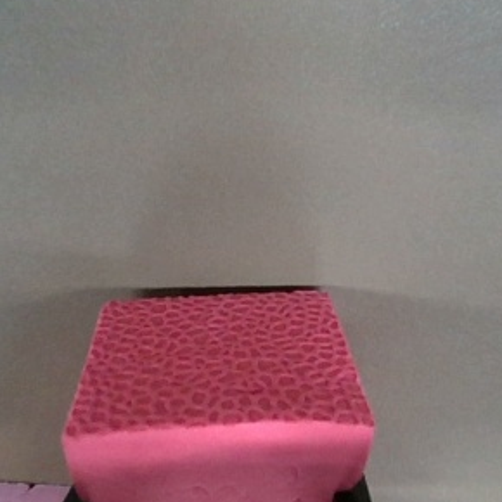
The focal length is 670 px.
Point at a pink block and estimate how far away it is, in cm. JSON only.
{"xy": [218, 428], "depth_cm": 12.3}
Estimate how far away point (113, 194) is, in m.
0.178
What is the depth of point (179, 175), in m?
0.176
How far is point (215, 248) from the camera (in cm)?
18.3
